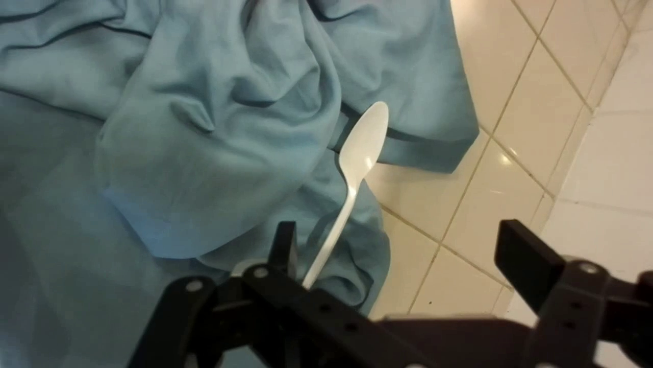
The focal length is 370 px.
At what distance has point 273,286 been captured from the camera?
10.8cm

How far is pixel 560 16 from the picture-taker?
376 mm

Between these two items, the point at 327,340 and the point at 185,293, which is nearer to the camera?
the point at 327,340

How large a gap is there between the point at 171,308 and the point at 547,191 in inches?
16.71

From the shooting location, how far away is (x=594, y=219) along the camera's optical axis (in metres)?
0.39

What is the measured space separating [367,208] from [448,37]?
13.5 centimetres

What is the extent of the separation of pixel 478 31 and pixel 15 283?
0.36m

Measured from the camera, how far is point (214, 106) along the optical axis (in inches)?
6.46

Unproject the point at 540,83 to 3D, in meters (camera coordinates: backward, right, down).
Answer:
(-0.378, 0.213, -0.105)

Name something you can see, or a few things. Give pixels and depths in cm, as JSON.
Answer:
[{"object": "white spoon", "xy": [363, 146], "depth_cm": 22.3}]

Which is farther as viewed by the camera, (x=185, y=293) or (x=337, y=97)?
(x=337, y=97)

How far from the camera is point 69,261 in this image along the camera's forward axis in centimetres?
18.1

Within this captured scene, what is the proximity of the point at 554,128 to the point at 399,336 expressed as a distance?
404 mm

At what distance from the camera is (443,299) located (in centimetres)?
35.0

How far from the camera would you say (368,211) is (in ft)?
0.81

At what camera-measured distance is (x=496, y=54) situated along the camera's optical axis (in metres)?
0.34

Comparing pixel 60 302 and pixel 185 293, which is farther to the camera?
pixel 60 302

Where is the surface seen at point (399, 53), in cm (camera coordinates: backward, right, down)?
(-22.9, 4.3, -8.1)
